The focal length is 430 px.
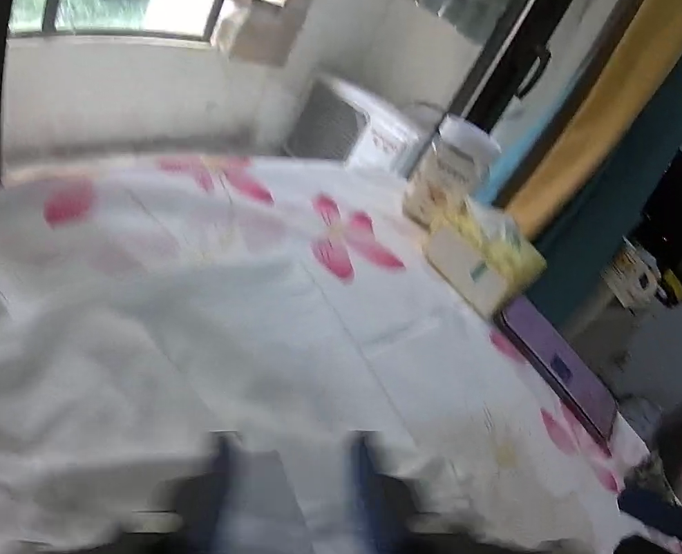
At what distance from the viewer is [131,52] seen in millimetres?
1366

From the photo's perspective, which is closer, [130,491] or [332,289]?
[130,491]

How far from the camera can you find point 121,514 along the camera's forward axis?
0.132m

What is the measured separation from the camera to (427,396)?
0.853 ft

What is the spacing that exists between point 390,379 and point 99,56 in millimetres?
1664

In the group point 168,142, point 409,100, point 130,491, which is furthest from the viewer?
point 409,100

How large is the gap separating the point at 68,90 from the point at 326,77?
4.018 feet

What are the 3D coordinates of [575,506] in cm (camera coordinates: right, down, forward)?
(17.5, 15.5, 24.0)

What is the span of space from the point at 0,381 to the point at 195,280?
13.1cm

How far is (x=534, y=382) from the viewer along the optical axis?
32.2cm

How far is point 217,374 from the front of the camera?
20.2 cm

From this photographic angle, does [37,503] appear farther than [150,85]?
No

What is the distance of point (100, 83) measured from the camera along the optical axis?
137.0 centimetres

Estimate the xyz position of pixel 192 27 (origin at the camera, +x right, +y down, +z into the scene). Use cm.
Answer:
(-62.8, -116.7, 162.4)

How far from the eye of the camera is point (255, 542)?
0.148 m

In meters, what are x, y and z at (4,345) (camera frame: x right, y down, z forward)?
(-0.149, 0.026, 0.145)

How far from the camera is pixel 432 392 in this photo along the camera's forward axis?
26.4cm

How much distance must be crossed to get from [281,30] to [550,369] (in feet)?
6.161

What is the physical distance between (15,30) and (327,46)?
1430mm

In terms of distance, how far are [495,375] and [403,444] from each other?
0.121m

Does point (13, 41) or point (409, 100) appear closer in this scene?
point (13, 41)

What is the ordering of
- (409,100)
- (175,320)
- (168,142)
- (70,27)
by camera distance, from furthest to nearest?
(409,100)
(168,142)
(70,27)
(175,320)

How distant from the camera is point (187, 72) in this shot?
1.609m
